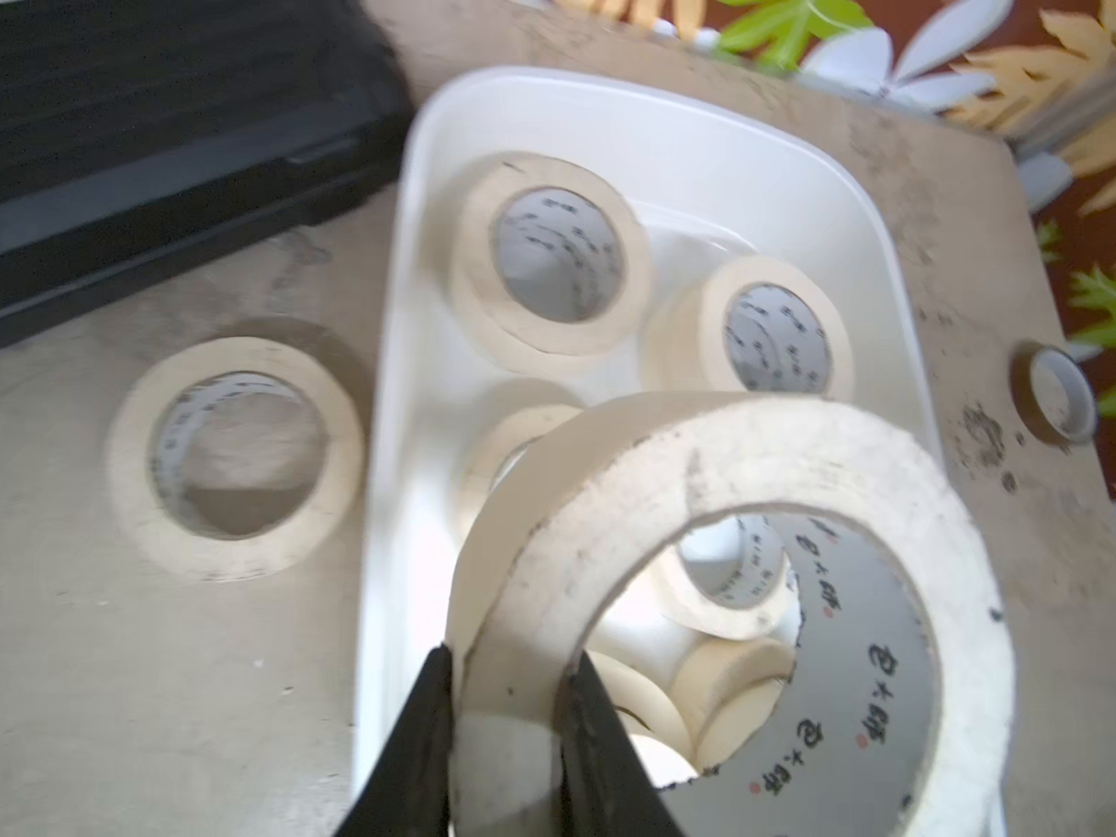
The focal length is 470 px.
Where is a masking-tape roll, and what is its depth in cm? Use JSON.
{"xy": [231, 367], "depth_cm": 24.5}
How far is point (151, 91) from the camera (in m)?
0.226
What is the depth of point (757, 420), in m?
0.082
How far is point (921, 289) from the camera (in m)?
0.456
